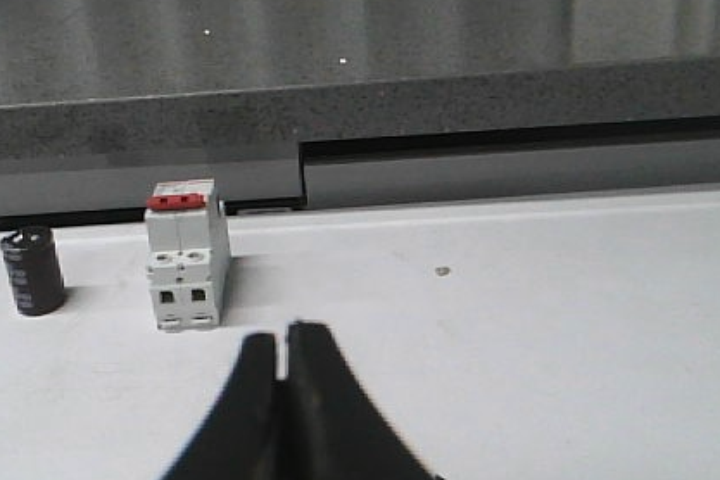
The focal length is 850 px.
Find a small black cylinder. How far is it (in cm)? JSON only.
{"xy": [26, 249], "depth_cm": 49.0}
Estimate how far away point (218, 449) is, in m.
0.08
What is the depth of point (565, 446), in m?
0.37
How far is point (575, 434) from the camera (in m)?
0.37
